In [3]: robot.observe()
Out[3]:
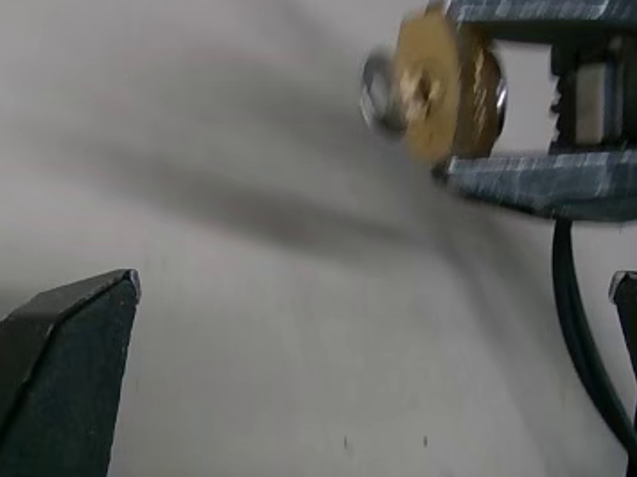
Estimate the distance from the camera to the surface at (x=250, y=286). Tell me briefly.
Maybe 18.1 cm.
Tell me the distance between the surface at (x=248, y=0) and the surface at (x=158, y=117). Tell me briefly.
I'd say 7.2 cm.
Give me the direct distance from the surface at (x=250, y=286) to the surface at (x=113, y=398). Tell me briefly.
About 9.0 cm.
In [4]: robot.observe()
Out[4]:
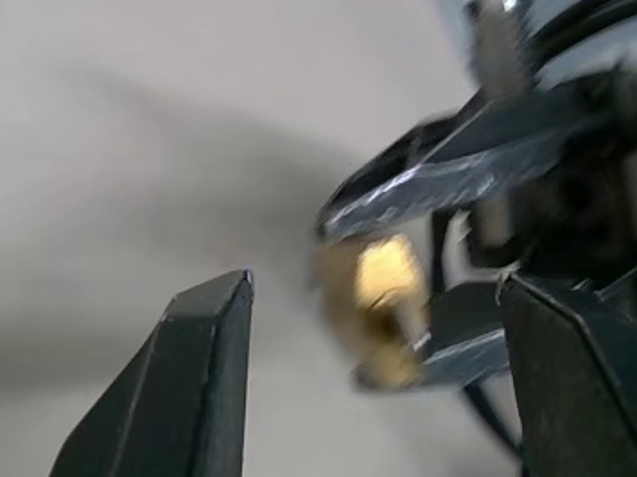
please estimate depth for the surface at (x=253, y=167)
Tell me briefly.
Depth: 29.1 cm.
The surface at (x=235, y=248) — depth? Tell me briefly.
Around 25.7 cm.
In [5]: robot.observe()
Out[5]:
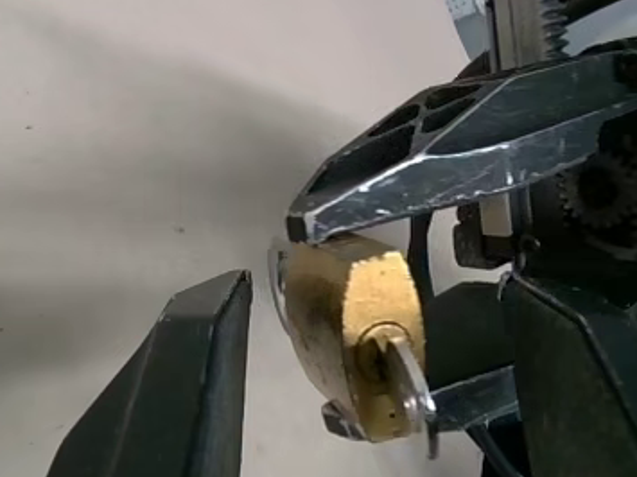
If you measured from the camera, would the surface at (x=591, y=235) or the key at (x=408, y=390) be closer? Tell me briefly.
The key at (x=408, y=390) is the nearer one.
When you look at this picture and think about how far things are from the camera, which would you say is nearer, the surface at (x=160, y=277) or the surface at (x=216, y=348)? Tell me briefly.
The surface at (x=216, y=348) is nearer.
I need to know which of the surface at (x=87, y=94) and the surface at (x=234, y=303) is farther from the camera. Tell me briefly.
That's the surface at (x=87, y=94).
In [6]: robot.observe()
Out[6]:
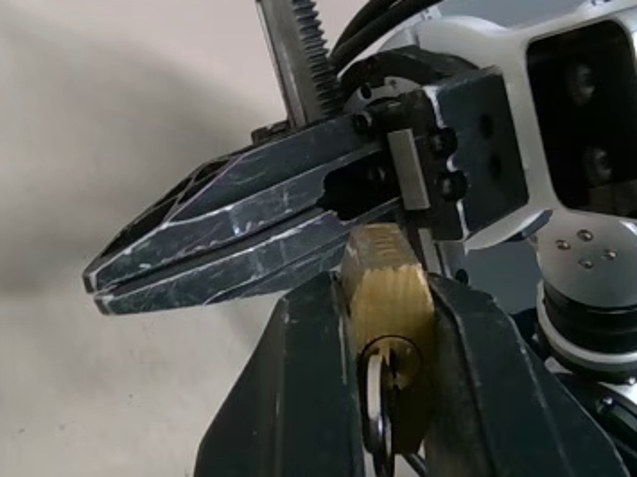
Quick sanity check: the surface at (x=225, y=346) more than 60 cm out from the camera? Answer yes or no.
No.
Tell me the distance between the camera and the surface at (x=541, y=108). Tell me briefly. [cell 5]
11.3 cm from the camera.
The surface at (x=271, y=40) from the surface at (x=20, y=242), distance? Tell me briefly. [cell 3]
12.4 cm or so.
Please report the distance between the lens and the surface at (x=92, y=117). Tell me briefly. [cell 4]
22.2 cm or so.
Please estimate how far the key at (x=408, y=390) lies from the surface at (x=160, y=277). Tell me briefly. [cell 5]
Somewhere around 12.7 cm.
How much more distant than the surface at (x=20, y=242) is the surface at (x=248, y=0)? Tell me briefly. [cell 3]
9.5 cm farther.
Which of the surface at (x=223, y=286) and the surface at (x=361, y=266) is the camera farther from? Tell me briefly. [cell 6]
the surface at (x=223, y=286)
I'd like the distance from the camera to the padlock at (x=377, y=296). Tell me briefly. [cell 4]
That's 10.9 cm.
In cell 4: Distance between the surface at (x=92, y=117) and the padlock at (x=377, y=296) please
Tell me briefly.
They're about 14.7 cm apart.
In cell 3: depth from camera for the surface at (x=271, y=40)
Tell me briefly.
Depth: 23.0 cm.
